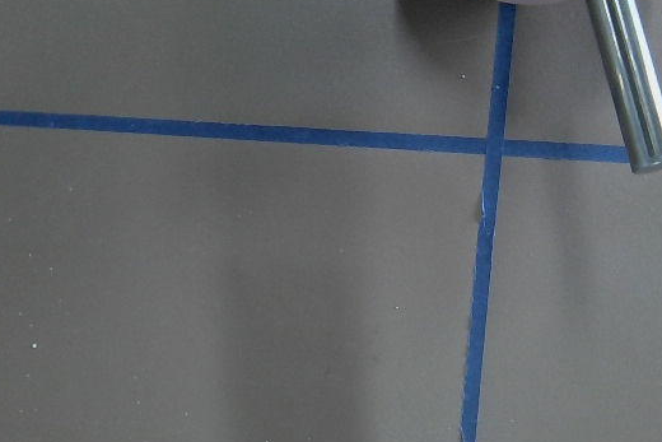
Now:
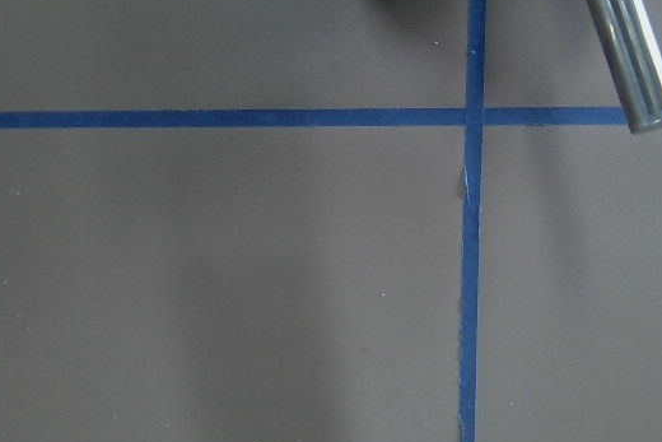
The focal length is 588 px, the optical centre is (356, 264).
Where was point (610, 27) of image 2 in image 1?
[618, 74]
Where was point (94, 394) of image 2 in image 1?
[122, 379]
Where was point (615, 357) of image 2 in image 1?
[615, 384]
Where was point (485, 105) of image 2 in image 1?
[506, 136]
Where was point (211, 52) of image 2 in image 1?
[256, 72]
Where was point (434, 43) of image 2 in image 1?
[462, 77]
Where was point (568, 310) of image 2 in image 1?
[572, 335]
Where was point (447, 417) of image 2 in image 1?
[449, 428]
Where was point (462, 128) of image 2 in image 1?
[483, 156]
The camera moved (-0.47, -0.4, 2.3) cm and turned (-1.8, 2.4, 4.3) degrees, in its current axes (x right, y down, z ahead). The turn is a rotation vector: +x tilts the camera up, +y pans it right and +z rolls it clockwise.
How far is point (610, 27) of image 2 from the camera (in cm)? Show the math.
In image 1: (618, 74)
Lens distortion: small
Corrected for the turn = (618, 74) rotated by (1.8, -2.4, -4.3) degrees = (576, 39)
Disparity in x = 576 - 610 = -34 px
Pixels from centre = 576 - 356 = 220 px
Depth = (focal length × move right - pixels from centre × move ahead) / disparity = (588 × (-0.47) - 220 × 2.3) / (-34) = (-276.36 - 506) / (-34) = -782.36 / (-34) = 23.0 cm
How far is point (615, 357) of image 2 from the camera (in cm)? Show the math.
In image 1: (615, 384)
Lens distortion: small
Corrected for the turn = (615, 384) rotated by (1.8, -2.4, -4.3) degrees = (592, 345)
Disparity in x = 592 - 615 = -23 px
Pixels from centre = 592 - 356 = 236 px
Depth = (focal length × move right - pixels from centre × move ahead) / disparity = (588 × (-0.47) - 236 × 2.3) / (-23) = (-276.36 - 542.8) / (-23) = -819.16 / (-23) = 35.6 cm
